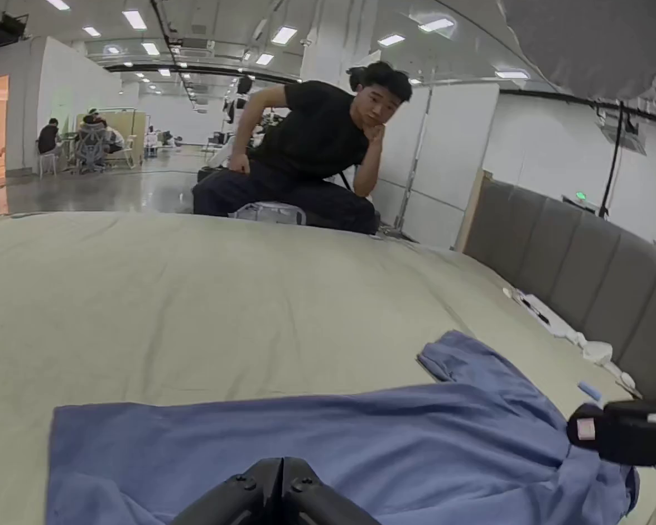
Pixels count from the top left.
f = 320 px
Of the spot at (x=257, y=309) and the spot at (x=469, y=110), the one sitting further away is the spot at (x=469, y=110).
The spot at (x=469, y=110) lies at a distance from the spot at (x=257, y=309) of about 3082 mm.
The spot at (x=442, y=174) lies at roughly 3089 mm from the camera.
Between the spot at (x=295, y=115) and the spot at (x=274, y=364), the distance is 1240 mm.
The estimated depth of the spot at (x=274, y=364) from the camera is 349 mm.
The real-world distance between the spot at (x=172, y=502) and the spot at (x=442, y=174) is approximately 3376 mm.
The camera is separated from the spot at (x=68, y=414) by 192 mm.
